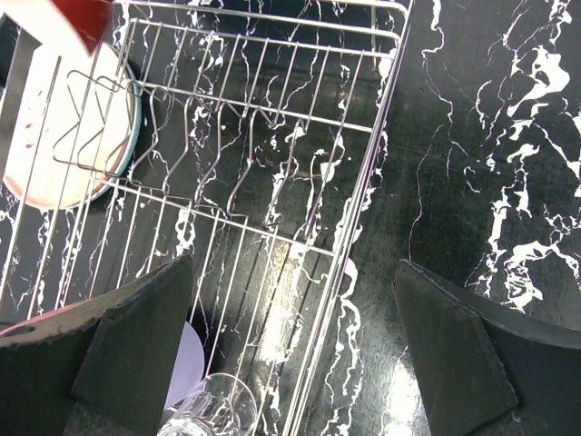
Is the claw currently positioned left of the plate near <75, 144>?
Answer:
No.
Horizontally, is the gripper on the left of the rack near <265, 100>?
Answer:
No.
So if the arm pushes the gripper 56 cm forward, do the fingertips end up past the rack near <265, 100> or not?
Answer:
Yes.
